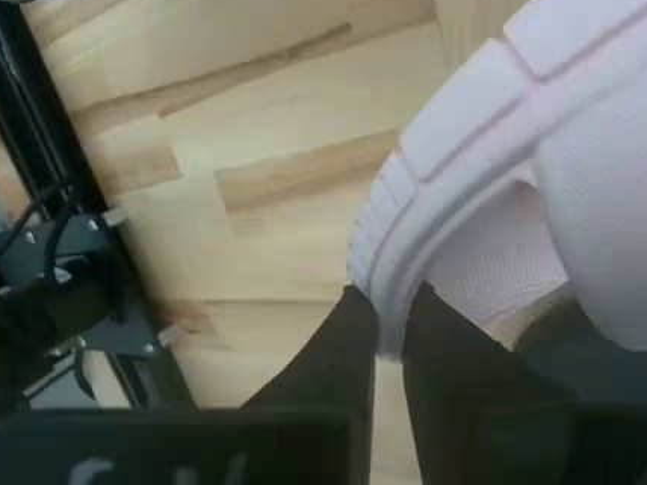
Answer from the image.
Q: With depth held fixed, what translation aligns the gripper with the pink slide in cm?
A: 2.9 cm to the right; 3.7 cm up
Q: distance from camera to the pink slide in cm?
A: 7.2 cm
